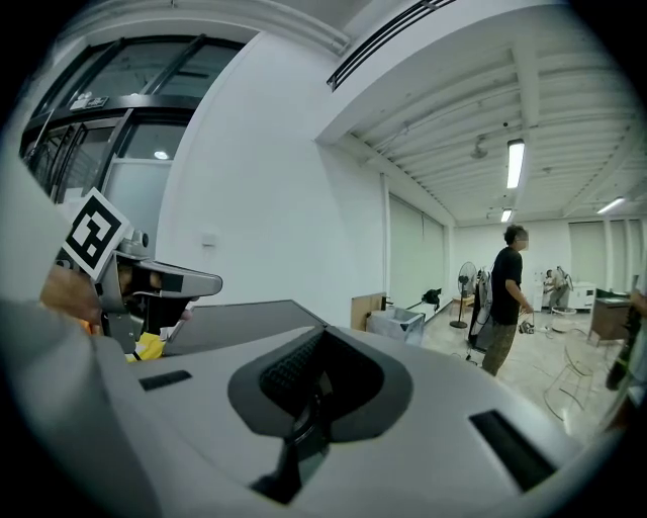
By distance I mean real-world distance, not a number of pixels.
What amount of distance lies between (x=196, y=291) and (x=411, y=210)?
3.804 meters

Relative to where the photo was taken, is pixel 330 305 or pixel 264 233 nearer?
pixel 264 233

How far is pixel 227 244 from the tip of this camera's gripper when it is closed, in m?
1.151

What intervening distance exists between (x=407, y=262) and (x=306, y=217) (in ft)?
8.002

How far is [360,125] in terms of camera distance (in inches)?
59.15

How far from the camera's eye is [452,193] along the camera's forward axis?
9.307 ft

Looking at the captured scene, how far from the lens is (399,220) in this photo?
275.8cm

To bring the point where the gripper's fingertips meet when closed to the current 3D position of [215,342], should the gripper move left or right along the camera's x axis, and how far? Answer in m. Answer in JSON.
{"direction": "left", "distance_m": 0.336}

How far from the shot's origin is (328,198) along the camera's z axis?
1.536 m

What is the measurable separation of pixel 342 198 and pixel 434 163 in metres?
1.802

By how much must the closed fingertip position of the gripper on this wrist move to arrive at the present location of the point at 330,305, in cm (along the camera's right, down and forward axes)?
(5.3, 46.5, 140.5)

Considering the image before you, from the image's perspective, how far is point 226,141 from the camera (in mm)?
968

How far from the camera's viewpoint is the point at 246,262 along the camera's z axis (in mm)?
1079

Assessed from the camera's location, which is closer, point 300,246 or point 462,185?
point 300,246

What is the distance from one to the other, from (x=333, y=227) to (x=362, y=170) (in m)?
1.001

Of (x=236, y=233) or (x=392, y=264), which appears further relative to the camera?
(x=392, y=264)

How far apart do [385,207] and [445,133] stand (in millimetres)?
1299

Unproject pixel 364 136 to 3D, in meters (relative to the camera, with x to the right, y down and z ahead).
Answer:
(0.498, -1.512, 1.654)

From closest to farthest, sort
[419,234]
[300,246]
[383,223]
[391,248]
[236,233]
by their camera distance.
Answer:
[236,233]
[300,246]
[383,223]
[391,248]
[419,234]

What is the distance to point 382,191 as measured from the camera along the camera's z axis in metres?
2.129

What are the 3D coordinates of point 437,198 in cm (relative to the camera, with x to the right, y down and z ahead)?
(282.8, -139.8, 326.7)

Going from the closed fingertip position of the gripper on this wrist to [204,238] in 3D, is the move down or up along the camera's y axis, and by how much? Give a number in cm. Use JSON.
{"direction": "up", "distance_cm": 16.3}

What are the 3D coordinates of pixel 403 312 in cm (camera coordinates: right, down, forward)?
(102.7, 76.3, 181.7)

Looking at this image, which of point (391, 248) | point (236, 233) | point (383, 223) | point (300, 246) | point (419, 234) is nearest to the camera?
point (236, 233)

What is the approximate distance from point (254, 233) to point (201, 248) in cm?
40.0

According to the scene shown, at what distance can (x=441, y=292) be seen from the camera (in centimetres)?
449.0

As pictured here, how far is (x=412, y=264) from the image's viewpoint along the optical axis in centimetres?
305.1
